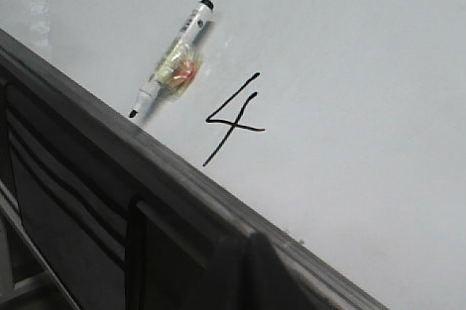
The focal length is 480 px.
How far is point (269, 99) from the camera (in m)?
0.386
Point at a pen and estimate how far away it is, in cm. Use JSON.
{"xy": [175, 69], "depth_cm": 42.8}
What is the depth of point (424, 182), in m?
0.302
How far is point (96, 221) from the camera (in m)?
0.636
